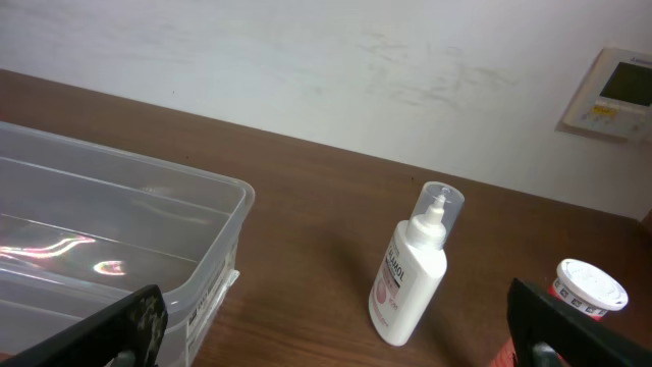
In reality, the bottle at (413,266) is 2 in wide.
